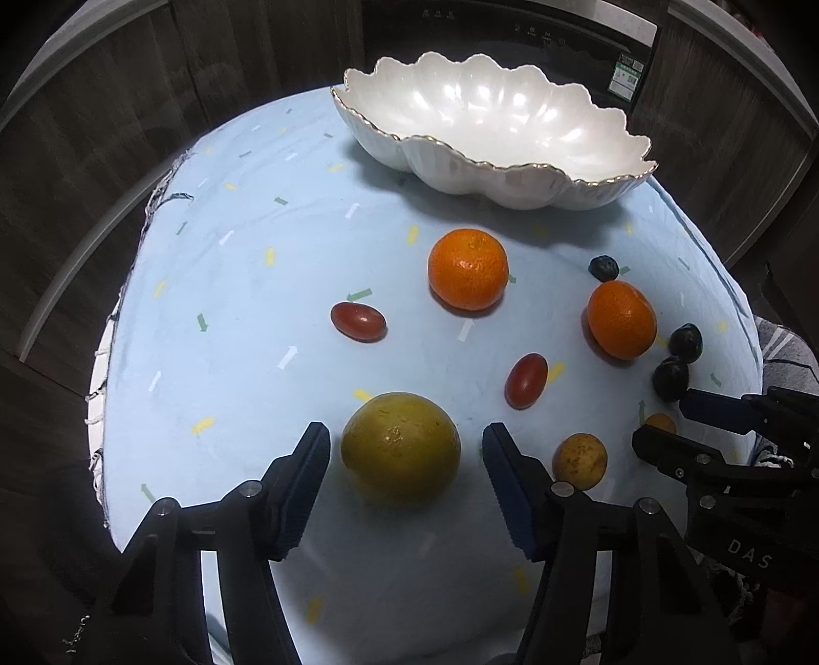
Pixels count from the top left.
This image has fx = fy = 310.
How far into the scene is the yellow-green citrus seen at <401, 449>, counting from the camera?
Answer: The camera is 100 millimetres from the yellow-green citrus seen at <401, 449>.
How far off is the yellow-green citrus seen at <401, 449> from the white scalloped bowl seen at <492, 138>?
Answer: Looks like 296 millimetres.
Please tell me the depth of the white scalloped bowl seen at <492, 138> as seen from the camera.
Answer: It's roughly 250 millimetres from the lens.
How wide does the yellow-green citrus seen at <401, 449> measure?
Answer: Around 41 millimetres across.
